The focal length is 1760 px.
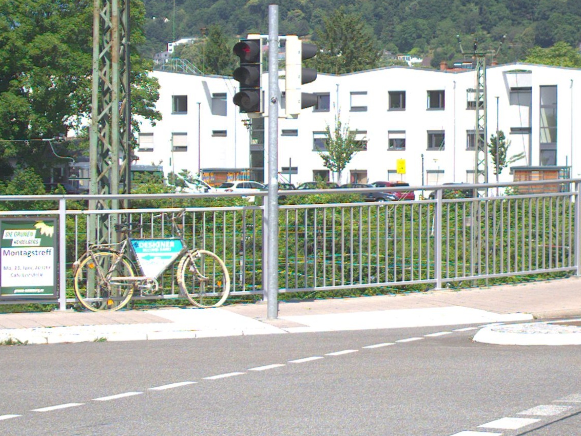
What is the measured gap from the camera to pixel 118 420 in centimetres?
1113

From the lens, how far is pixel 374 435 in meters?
10.4

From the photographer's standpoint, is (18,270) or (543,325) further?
(18,270)

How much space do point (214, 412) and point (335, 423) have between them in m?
0.97

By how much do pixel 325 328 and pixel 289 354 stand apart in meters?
2.91

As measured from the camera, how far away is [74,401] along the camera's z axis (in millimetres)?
12269

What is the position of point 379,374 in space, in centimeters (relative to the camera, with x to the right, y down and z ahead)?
(70, 122, 1378)

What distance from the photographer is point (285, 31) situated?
1901cm

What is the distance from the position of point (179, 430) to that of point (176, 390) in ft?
7.26

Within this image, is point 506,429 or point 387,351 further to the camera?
point 387,351

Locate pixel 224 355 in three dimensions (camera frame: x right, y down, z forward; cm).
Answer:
(-58, 121, 1561)

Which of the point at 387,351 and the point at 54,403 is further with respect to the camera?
the point at 387,351

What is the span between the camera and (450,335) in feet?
56.8

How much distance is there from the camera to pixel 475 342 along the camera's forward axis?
16509mm

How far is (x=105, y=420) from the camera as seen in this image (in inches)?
440

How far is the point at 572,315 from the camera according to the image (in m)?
19.7

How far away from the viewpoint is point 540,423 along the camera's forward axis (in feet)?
35.4

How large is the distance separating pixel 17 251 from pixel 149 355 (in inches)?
175

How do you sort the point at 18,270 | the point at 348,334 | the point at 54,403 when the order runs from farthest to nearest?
the point at 18,270
the point at 348,334
the point at 54,403

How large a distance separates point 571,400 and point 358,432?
2.07m

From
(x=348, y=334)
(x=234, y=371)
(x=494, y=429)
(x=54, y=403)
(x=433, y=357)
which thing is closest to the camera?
(x=494, y=429)

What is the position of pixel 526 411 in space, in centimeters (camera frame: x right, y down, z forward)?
(153, 124, 1134)

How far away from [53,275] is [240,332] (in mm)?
2895
